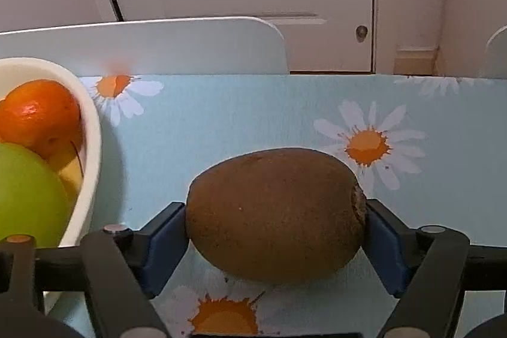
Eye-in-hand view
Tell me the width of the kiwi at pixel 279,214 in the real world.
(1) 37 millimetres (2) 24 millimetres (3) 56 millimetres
3

